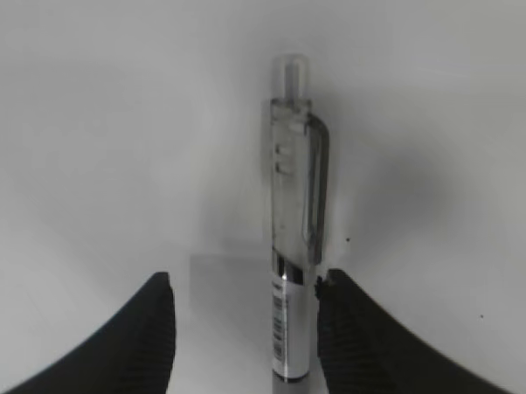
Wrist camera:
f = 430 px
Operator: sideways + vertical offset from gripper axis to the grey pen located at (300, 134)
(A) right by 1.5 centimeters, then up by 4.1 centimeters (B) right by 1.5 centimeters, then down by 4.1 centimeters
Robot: A
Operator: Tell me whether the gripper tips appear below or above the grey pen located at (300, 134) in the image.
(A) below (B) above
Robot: A
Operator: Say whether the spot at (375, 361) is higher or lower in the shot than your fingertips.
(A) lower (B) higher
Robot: A
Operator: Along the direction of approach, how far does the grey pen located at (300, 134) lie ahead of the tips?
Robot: 0.7 centimeters
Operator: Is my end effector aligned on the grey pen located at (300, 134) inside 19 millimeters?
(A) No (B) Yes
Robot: A
